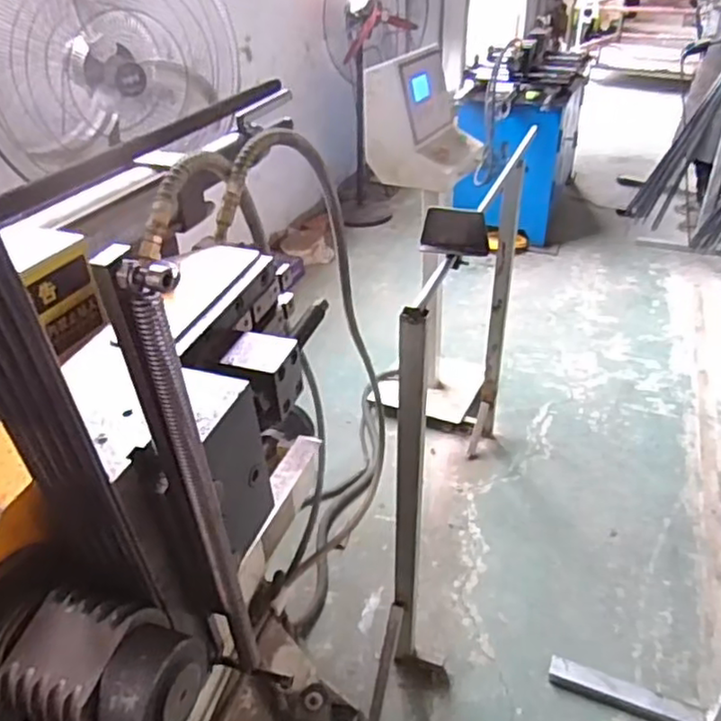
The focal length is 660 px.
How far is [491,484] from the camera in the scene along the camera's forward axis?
84.86 inches

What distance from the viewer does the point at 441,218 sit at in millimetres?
1281

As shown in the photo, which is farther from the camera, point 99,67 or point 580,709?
point 99,67

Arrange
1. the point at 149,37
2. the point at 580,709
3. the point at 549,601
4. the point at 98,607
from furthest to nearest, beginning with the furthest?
the point at 149,37, the point at 549,601, the point at 580,709, the point at 98,607

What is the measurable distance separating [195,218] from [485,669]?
1309 millimetres

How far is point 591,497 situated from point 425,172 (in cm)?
118.0

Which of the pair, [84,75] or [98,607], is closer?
[98,607]

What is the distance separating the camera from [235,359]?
1.952 feet

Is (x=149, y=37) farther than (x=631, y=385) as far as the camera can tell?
No

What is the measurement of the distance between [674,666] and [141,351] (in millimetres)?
1782

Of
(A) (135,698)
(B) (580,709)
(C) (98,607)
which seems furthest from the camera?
(B) (580,709)

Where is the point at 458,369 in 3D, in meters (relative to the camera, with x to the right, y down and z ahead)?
(0.396, 0.035, 2.642)

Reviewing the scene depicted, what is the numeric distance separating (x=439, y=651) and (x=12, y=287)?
160.3 centimetres

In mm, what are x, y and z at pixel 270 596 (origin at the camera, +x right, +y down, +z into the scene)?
(-184, 483, 1344)

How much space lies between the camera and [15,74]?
1.779 m

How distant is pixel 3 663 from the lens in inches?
16.41

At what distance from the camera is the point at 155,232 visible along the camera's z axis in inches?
25.61

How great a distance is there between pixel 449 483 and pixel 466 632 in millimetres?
532

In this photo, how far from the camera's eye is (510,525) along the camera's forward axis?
2022 mm

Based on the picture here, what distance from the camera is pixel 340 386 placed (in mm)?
2469

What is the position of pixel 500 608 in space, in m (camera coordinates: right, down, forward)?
(0.388, 0.685, 1.796)

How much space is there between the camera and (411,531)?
135.8cm

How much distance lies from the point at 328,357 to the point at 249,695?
4.591ft
